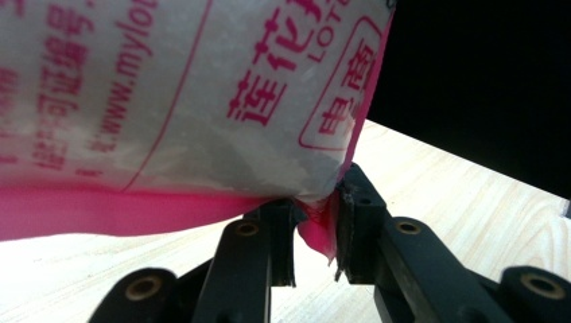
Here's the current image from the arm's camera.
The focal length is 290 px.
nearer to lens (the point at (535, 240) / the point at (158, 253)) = point at (158, 253)
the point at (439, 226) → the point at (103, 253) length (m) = 0.222
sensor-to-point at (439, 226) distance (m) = 0.213
